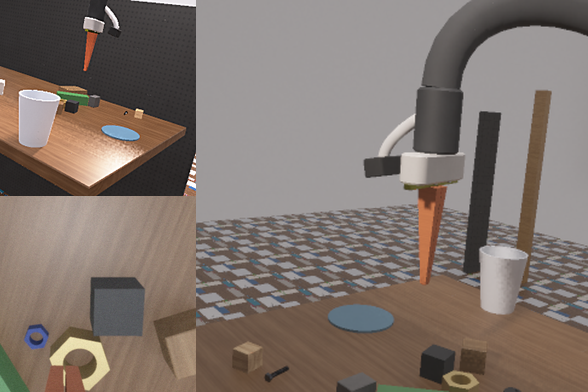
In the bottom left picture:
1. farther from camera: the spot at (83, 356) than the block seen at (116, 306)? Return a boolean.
true
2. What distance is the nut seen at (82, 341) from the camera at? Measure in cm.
24.9 centimeters
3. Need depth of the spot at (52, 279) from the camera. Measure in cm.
25.5 centimeters
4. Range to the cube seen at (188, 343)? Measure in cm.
24.3 centimeters
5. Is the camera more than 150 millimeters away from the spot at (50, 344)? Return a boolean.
true
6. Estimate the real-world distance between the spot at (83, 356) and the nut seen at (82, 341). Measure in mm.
30 millimeters
